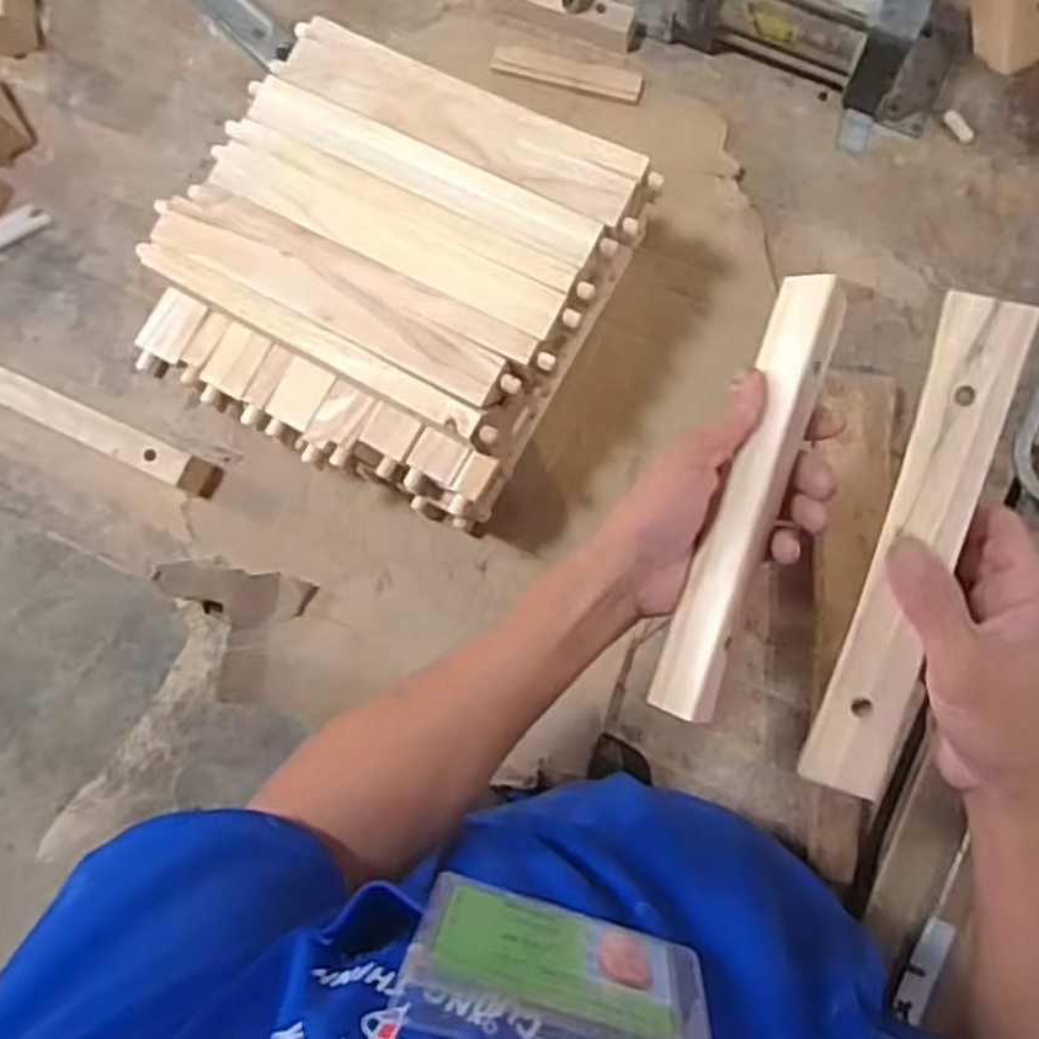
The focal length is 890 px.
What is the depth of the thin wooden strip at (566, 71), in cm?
74.9
